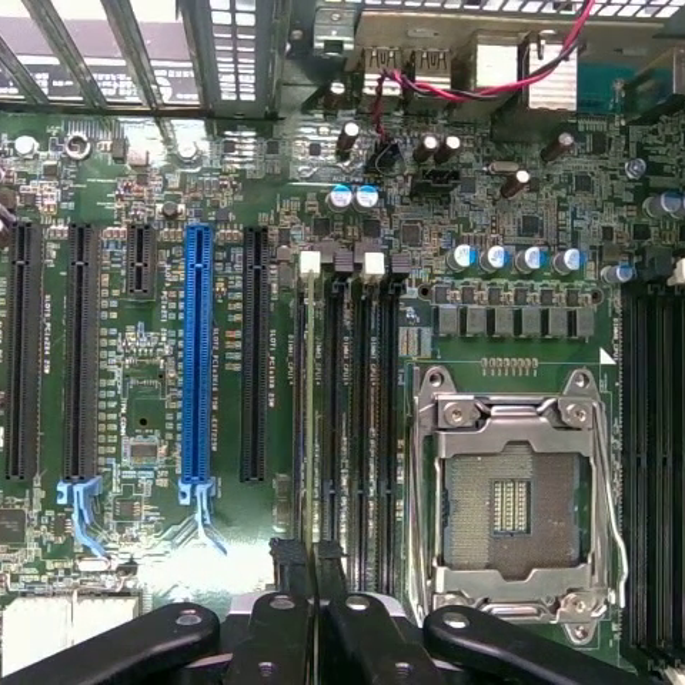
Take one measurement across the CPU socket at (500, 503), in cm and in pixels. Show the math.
Physical size ~ 7.9 cm
Endpoints: (408, 501), (615, 507)
Size in the image = sqrt((615 - 408)**2 + (507 - 501)**2) = 207 px
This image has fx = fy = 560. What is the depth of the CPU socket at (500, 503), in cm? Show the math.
Distance from the camera = focal length * physical size / size in the image = 560 * 7.9 / 207 = 21.4 cm
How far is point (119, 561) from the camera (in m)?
0.203
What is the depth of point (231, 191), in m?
0.209
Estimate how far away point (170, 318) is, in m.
0.207
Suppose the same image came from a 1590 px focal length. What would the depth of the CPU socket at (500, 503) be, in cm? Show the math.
Distance from the camera = focal length * physical size / size in the image = 1590 * 7.9 / 207 = 60.7 cm
